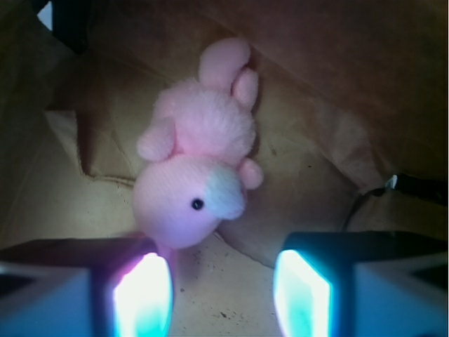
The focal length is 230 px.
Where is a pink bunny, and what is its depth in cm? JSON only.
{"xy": [197, 142], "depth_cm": 8.9}
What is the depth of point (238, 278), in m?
0.12
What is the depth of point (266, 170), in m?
0.12
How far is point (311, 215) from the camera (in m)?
0.11
